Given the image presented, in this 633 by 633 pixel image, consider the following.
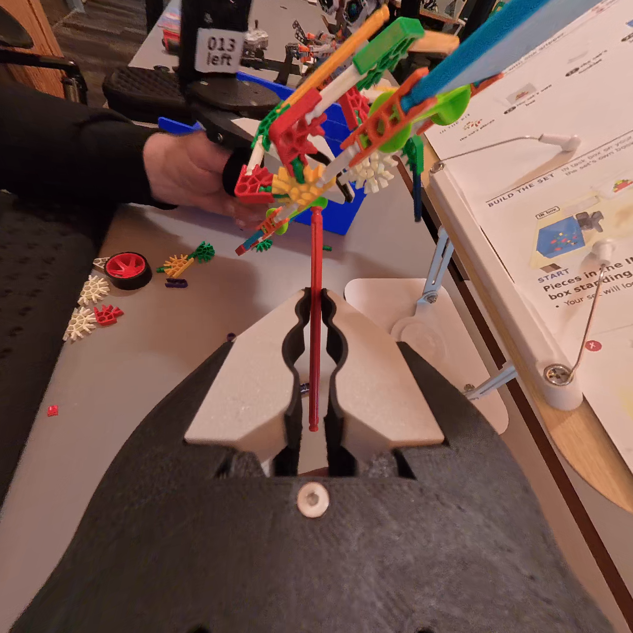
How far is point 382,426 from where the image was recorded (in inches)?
2.64

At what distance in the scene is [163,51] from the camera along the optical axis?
2.179ft

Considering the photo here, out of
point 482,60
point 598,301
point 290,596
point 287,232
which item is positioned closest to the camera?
point 290,596

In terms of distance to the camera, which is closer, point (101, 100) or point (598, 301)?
point (598, 301)

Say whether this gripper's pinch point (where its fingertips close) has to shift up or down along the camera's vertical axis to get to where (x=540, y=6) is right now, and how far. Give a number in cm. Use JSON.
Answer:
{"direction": "up", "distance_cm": 5.0}

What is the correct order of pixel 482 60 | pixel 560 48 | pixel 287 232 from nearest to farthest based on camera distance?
1. pixel 482 60
2. pixel 560 48
3. pixel 287 232

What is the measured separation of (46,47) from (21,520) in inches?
32.19

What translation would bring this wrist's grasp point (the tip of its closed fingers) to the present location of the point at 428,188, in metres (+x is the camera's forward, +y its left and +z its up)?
(0.107, -0.109, 0.110)

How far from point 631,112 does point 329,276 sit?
293 mm

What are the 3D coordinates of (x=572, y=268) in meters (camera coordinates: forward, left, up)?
(0.169, -0.163, 0.030)

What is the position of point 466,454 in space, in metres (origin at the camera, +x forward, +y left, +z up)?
(0.061, -0.034, -0.032)

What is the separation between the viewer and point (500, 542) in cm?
4.4

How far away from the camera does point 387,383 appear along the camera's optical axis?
0.08 meters

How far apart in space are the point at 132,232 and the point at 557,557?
44.6 cm

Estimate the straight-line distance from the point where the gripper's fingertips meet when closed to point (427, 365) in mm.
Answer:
82

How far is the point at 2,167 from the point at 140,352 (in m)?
0.25

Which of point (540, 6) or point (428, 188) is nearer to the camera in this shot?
point (540, 6)

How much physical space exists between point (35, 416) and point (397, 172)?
0.68 metres

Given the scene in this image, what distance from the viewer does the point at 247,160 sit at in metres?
0.20

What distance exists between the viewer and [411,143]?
18.9 cm

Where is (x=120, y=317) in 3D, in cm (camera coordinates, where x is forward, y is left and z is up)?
(29.1, 21.4, -0.1)

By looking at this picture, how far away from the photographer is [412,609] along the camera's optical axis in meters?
0.04

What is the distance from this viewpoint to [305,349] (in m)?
0.31

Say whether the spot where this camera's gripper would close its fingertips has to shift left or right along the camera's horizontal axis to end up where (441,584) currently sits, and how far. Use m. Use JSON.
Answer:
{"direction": "right", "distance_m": 0.018}

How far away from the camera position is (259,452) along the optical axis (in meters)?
0.07

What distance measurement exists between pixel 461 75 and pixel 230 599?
12.3 centimetres

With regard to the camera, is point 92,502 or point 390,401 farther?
point 390,401
